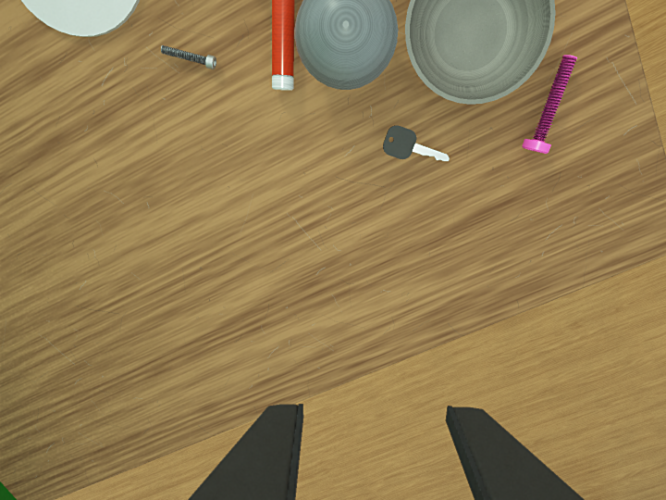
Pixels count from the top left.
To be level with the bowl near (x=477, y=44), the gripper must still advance 25.2 cm.
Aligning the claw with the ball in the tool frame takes 0.2 cm to the left and 10.4 cm up.
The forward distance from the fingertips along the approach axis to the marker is 24.4 cm.
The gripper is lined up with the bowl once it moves 9.3 cm to the right and 11.0 cm up.
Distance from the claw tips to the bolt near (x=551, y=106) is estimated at 29.1 cm.
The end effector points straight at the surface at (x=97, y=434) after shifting 24.7 cm to the left and 24.4 cm down.
